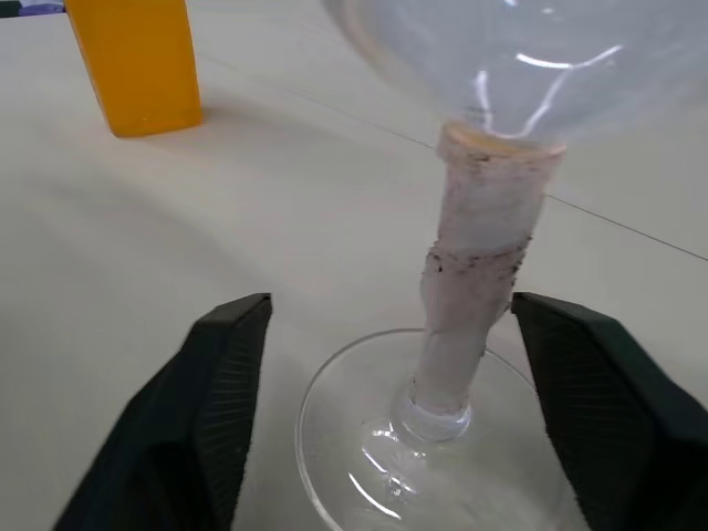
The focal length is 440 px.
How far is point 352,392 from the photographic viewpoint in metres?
0.131

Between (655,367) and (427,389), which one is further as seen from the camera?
(427,389)

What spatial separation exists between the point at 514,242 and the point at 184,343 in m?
0.058

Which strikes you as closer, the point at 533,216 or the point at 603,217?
the point at 533,216

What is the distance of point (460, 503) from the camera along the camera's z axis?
10.9cm

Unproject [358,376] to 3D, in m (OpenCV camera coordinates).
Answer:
(0.004, 0.035, 0.135)

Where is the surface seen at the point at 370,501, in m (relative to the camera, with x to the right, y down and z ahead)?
(0.006, 0.059, 0.108)

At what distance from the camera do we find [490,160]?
6.8cm

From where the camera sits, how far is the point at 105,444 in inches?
2.39

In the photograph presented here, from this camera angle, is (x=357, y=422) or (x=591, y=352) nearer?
(x=591, y=352)

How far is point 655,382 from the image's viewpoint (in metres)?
0.062

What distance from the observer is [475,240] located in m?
0.076

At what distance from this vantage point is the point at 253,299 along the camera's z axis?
0.312ft

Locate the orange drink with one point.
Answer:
(138, 68)

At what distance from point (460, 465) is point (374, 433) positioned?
0.024 m

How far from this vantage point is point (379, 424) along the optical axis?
0.123 meters

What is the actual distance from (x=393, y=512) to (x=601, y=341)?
0.068m

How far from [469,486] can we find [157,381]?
86 mm
